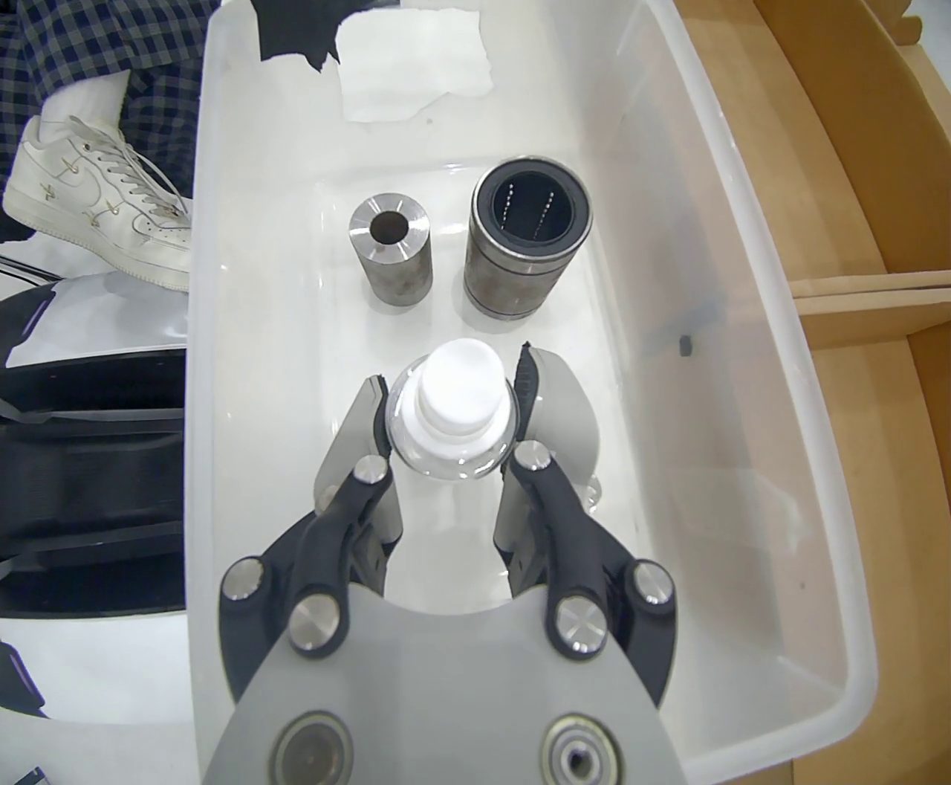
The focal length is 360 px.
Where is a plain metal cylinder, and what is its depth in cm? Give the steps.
Pixel: (391, 224)
Edge pixels: (387, 193), (393, 305)
Span in pixels = sqrt((393 - 387)^2 + (305 - 193)^2) = 112 px
Actual span ≈ 5.8 cm
Depth = focal length * actual span / span in pixels = 360 * 5.8 / 112 = 18.6 cm
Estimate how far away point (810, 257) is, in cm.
22.2
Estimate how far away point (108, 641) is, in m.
0.346
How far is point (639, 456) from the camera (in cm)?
19.4
